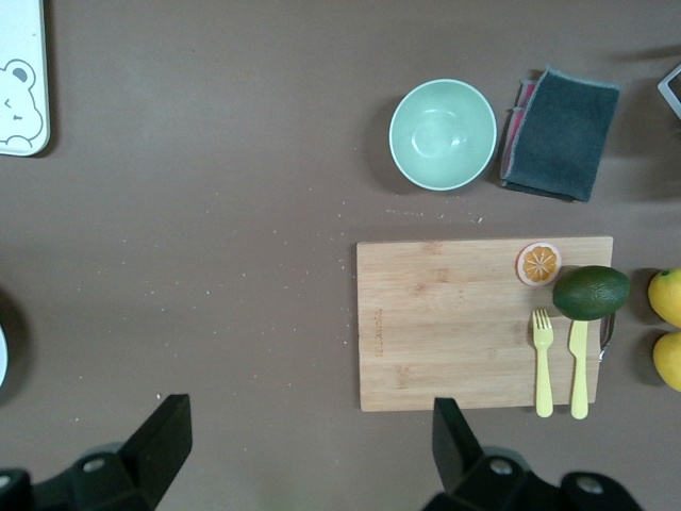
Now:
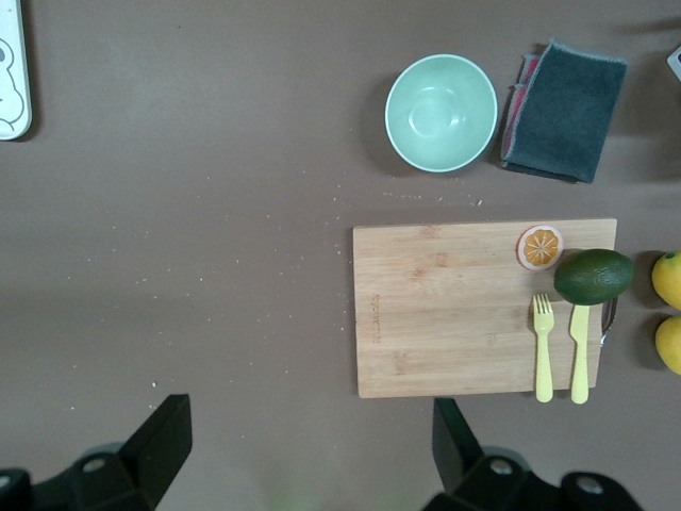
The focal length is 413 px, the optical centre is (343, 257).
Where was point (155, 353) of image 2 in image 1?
[161, 365]
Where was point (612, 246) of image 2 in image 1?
[609, 263]
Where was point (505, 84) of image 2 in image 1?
[504, 107]
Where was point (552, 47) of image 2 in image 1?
[548, 73]
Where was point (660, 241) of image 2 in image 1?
[655, 258]
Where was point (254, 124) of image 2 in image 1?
[263, 142]
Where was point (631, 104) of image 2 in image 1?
[624, 127]
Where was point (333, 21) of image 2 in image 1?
[340, 47]
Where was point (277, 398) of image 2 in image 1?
[280, 411]
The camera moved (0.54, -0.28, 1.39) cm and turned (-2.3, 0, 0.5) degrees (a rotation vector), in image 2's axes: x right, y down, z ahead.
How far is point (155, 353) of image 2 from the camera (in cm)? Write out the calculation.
Match in image 1: (161, 365)
Lens distortion: small
Without the rotation = (161, 365) rotated by (2.3, 0, -0.5) degrees = (164, 349)
Parallax in x = 164 - 155 = 9 px, too small to triangulate
Estimated depth ≈ 56.5 cm
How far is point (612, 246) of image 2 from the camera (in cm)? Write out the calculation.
Match in image 1: (609, 263)
Lens distortion: small
Without the rotation = (609, 263) rotated by (2.3, 0, -0.5) degrees = (609, 244)
Parallax in x = 609 - 612 = -3 px, too small to triangulate
Estimated depth ≈ 51.5 cm
